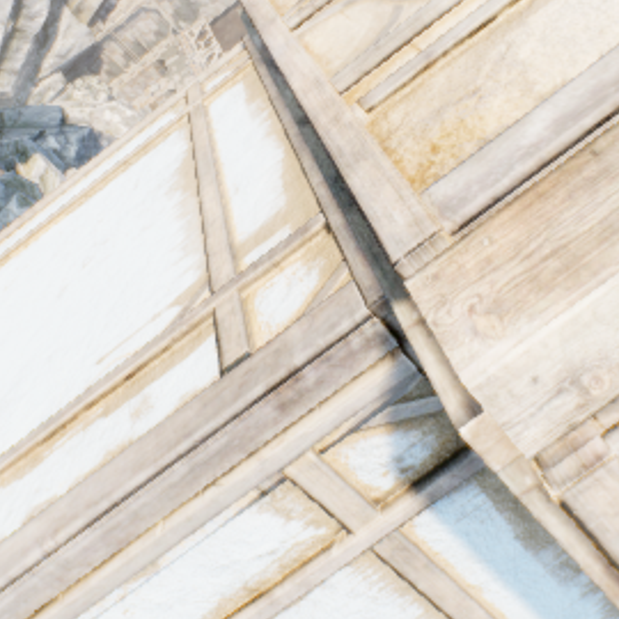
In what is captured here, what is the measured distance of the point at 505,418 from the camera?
4.49ft

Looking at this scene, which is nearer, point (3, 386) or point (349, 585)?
point (349, 585)

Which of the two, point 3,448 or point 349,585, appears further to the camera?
point 3,448

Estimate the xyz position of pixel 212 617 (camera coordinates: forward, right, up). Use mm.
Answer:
(2366, -282, -863)

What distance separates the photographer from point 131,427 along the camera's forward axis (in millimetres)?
2281

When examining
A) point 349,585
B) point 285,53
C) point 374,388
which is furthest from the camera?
point 285,53

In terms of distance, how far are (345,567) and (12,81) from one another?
102 feet

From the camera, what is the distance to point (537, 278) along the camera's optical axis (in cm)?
134

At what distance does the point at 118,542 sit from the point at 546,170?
147cm

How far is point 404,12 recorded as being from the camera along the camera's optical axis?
255cm

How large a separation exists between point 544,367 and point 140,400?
1391 millimetres

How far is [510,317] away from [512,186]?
331 mm

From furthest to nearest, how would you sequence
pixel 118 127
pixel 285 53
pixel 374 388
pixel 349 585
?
1. pixel 118 127
2. pixel 285 53
3. pixel 349 585
4. pixel 374 388

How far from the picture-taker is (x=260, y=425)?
1994 millimetres

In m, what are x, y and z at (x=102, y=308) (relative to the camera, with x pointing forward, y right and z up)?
(2.99, -0.83, 0.03)

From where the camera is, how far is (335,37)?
282 centimetres

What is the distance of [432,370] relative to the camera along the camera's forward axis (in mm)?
1516

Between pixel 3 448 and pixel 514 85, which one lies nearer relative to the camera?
pixel 514 85

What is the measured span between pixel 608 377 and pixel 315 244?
112cm

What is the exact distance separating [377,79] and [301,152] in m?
0.47

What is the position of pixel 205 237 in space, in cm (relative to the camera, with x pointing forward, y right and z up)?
(275, -39, 29)

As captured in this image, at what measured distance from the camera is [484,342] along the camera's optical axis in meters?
1.33

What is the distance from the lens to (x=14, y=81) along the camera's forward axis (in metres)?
29.0
